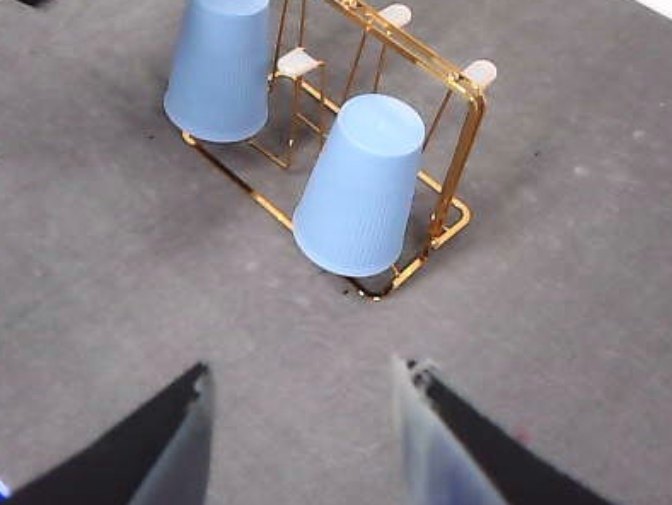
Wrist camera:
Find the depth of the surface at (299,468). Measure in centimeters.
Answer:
Its depth is about 49.4 cm.
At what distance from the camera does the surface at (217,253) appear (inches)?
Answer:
Looks like 22.7 in.
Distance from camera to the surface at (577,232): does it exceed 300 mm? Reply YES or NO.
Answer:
YES
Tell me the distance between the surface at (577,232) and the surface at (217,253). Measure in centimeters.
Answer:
Just about 29.4 cm.
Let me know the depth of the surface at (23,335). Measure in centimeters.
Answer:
It's roughly 51.6 cm from the lens.
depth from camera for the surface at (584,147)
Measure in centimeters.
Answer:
69.2 cm, roughly.
